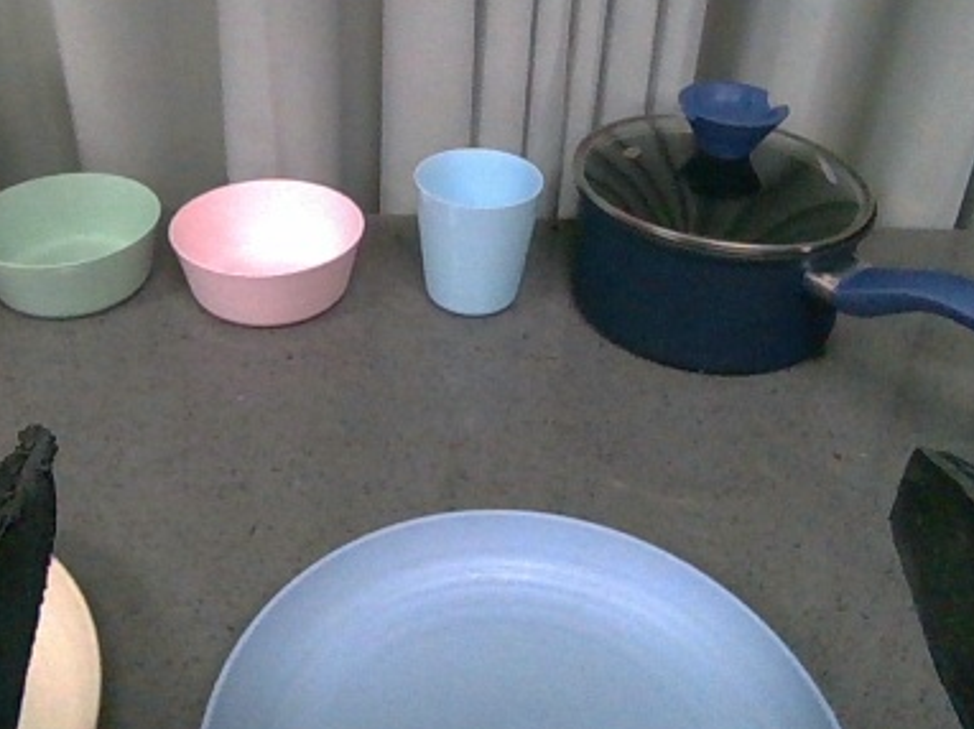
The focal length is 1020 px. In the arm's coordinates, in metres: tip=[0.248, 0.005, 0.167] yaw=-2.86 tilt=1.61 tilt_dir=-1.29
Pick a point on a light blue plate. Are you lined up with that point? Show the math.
Light blue plate: at (475, 681)
Where the gripper would land if lowered vertically: below the picture
Error right in the picture: about 0.018 m
Error up in the picture: about 0.188 m
Picture right, in the arm's axes = (cos(yaw), sin(yaw)) = (cos(-2.86), sin(-2.86)) = (-0.961, -0.278)
Picture up, in the arm's axes = (-sin(yaw), cos(yaw)) = (0.278, -0.961)
Move = error right * picture right + error up * picture up = 0.018 * (-0.961, -0.278) + 0.188 * (0.278, -0.961) = (0.035, -0.186) m
Goal = tip + move = (0.248, 0.005) + (0.035, -0.186) = (0.283, -0.181) m
Length of the move = sqrt(0.035^2 + (-0.186)^2) = 0.189 m
Lined up (within 0.02 m)? 0.189 >= 0.02, so no
